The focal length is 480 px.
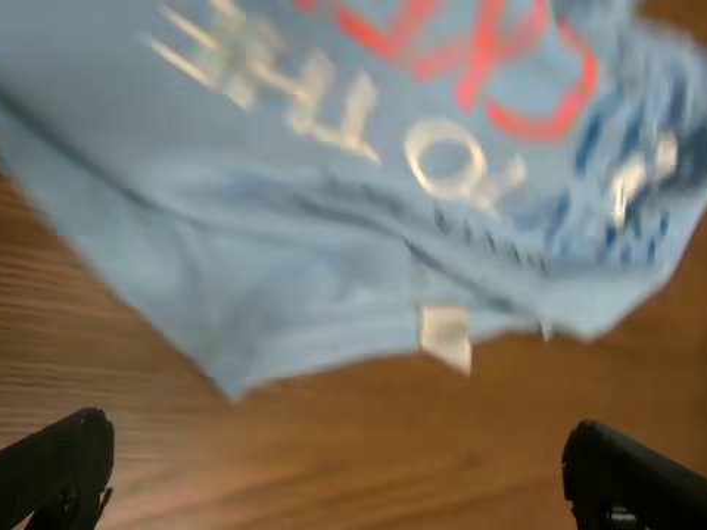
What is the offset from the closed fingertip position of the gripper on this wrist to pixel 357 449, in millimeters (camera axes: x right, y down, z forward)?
(5, 62, 153)

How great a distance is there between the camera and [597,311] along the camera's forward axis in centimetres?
33.6

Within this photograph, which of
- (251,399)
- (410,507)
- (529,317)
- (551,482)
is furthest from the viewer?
(551,482)

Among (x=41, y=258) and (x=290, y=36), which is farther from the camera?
(x=290, y=36)

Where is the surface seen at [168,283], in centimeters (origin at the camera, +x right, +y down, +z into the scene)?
(-7.4, 0.7, 19.0)

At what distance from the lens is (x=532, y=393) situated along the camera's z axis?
313 millimetres

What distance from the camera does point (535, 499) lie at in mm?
331

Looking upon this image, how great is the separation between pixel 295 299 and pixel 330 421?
0.219ft

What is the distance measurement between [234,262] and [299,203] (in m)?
0.039

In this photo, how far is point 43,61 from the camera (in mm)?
159

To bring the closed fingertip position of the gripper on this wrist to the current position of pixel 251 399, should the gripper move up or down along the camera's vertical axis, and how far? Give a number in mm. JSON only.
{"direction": "down", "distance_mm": 27}

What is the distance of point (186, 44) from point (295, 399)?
0.159 m

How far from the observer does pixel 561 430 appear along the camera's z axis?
0.335m

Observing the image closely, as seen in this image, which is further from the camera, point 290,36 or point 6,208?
point 290,36

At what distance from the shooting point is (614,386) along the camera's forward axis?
35.9 centimetres

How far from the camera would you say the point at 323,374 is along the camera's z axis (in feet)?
0.760

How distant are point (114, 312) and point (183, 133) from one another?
0.075 metres

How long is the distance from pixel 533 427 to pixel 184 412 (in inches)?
9.01

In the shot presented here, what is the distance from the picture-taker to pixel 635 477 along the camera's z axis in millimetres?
74

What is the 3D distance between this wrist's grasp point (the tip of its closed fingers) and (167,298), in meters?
0.121

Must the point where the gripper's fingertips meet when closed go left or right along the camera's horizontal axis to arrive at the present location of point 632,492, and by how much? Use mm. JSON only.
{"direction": "right", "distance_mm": 47}

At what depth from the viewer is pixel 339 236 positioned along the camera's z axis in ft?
0.741

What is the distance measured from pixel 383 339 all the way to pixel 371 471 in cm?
7.3

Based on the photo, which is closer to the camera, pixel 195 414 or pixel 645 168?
pixel 195 414

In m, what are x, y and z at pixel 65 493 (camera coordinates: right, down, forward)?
(-0.049, 0.039, 0.080)

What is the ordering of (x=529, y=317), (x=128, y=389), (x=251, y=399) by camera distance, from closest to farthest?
(x=128, y=389), (x=251, y=399), (x=529, y=317)

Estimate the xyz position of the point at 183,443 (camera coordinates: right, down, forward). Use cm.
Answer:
(-7.3, 7.6, 20.2)
